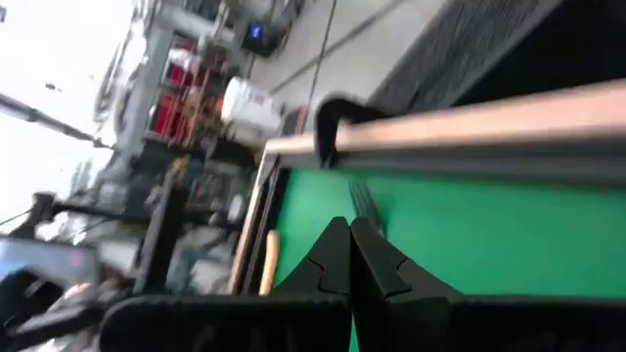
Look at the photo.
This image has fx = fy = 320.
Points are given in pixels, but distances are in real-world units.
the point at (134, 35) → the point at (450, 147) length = 401.4 centimeters
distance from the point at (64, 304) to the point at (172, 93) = 352.8 centimeters
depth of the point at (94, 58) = 319.8 centimeters
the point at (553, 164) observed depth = 14.4 centimeters
